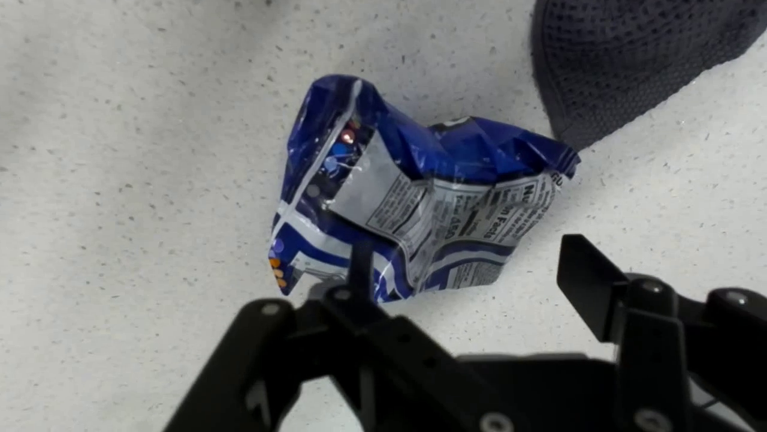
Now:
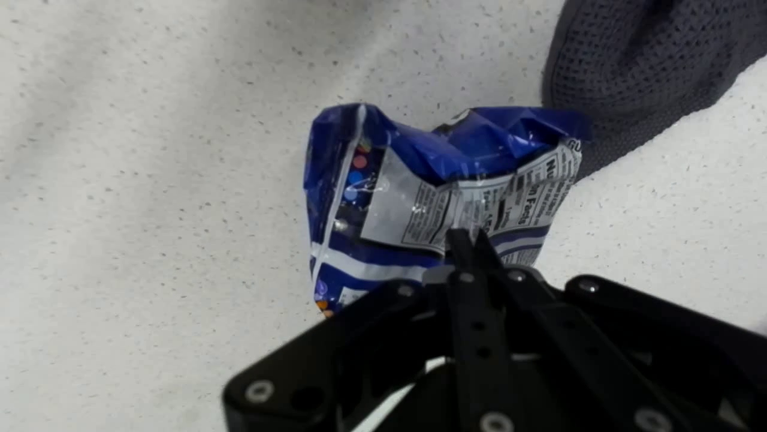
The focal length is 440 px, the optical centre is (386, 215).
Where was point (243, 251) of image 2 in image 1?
[179, 242]
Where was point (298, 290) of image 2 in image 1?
[251, 287]
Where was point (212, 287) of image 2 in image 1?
[148, 285]
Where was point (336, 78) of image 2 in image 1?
[270, 22]
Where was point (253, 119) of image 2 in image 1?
[170, 76]
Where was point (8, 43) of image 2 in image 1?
out of view
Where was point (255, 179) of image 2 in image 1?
[183, 153]
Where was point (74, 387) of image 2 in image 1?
[3, 401]
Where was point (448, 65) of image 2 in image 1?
[412, 3]
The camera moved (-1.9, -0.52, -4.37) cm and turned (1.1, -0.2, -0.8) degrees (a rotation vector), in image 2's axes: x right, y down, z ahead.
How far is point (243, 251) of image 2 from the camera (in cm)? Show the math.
In image 1: (179, 242)
Lens distortion: small
Corrected for the turn = (179, 242) rotated by (-1.1, 0.2, 0.8) degrees = (180, 248)
Parallax in x = 180 − 243 = -63 px
Pixels from centre = 180 − 386 = -206 px
Depth = (focal length × move right − pixels from centre × move ahead) ÷ parallax = (440 × (-1.9) − (-206) × (-4.37)) ÷ (-63) = (-836 − 900.22) ÷ (-63) = -1736.22 ÷ (-63) = 27.6 cm
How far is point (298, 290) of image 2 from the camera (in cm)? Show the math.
In image 1: (251, 287)
Lens distortion: small
Corrected for the turn = (251, 287) rotated by (-1.1, 0.2, 0.8) degrees = (251, 294)
Parallax in x = 251 − 298 = -47 px
Pixels from centre = 251 − 386 = -135 px
Depth = (focal length × move right − pixels from centre × move ahead) ÷ parallax = (440 × (-1.9) − (-135) × (-4.37)) ÷ (-47) = (-836 − 589.95) ÷ (-47) = -1425.95 ÷ (-47) = 30.3 cm
